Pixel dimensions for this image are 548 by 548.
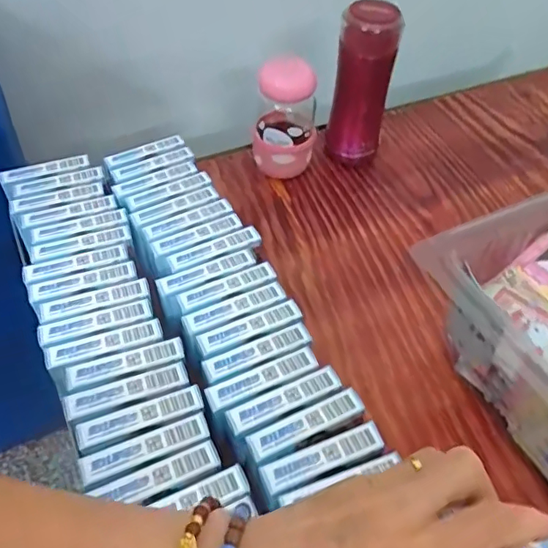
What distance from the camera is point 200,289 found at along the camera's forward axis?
48.2 cm

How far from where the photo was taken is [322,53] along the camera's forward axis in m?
0.955

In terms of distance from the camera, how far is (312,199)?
66.4cm

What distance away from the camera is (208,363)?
43.1cm

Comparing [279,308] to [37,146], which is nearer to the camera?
[279,308]

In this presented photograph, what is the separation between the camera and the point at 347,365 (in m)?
0.515

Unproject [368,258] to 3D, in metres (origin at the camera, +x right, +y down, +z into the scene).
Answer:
(0.105, -0.018, 0.605)

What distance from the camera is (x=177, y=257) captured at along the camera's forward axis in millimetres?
506

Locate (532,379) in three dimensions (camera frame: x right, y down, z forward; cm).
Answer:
(19.2, 7.8, 40.3)

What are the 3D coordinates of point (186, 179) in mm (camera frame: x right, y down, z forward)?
(-94, -101, 580)

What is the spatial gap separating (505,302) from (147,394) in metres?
0.301

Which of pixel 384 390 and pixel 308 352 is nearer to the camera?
pixel 308 352

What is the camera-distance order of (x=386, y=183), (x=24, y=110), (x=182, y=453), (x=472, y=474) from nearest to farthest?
(x=472, y=474)
(x=182, y=453)
(x=386, y=183)
(x=24, y=110)

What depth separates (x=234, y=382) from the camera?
42.1 cm

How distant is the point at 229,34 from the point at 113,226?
18.42 inches

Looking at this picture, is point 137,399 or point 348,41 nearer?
point 137,399

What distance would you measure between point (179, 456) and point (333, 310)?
0.234 m

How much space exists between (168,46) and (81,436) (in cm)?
65.2

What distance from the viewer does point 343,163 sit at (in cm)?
70.8

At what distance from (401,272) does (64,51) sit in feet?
1.838

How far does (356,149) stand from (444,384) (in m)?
0.329

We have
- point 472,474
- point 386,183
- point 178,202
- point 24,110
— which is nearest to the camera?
point 472,474

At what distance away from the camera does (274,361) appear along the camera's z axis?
436 mm
